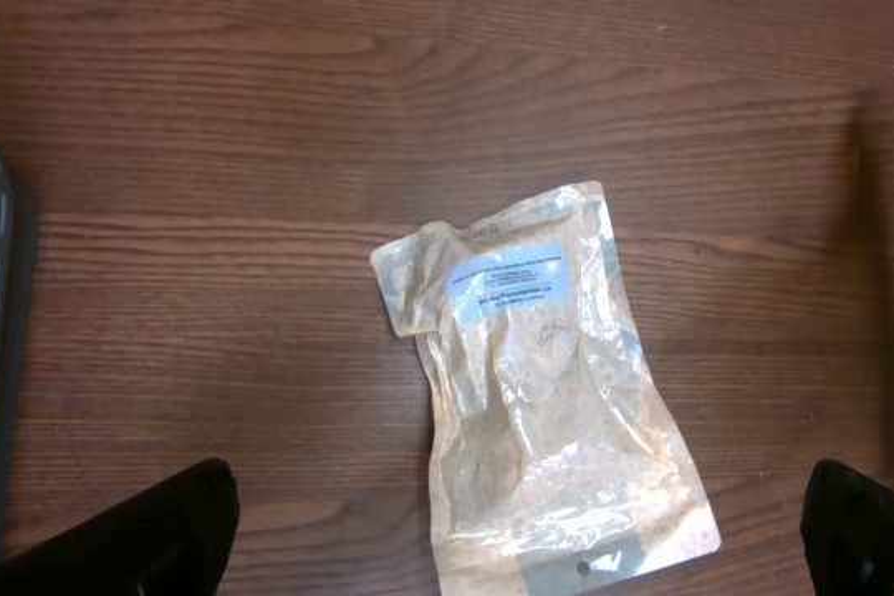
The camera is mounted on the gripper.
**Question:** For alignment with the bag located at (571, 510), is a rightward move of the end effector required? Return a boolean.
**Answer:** true

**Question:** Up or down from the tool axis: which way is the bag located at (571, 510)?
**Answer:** It's down in the gripper's frame.

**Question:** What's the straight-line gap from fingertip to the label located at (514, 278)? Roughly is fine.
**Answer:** My estimate: 22 centimetres.

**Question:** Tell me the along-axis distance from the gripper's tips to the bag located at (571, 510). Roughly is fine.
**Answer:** About 15 centimetres along the axis.

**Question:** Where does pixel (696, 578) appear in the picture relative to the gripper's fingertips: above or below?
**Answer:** In the picture, pixel (696, 578) is below the gripper's fingertips.

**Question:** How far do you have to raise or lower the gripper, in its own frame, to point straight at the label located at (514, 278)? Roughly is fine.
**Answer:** It's 5 centimetres down.

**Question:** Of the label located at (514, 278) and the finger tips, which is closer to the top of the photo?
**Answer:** The label located at (514, 278) is nearer the top of the photo than the finger tips.

